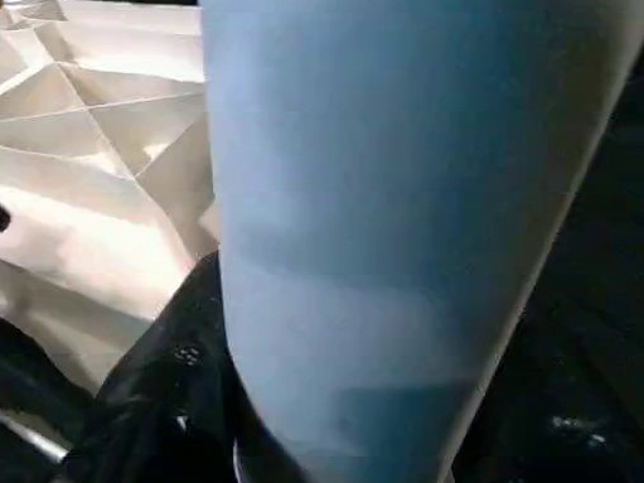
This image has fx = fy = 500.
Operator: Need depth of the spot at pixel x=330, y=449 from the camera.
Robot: approximately 6.9 centimetres
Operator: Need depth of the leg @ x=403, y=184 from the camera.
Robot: approximately 4.7 centimetres
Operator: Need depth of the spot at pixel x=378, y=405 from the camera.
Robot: approximately 6.4 centimetres
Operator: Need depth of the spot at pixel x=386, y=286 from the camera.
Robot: approximately 5.4 centimetres
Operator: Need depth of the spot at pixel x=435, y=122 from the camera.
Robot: approximately 4.4 centimetres
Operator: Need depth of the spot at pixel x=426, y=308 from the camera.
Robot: approximately 5.6 centimetres
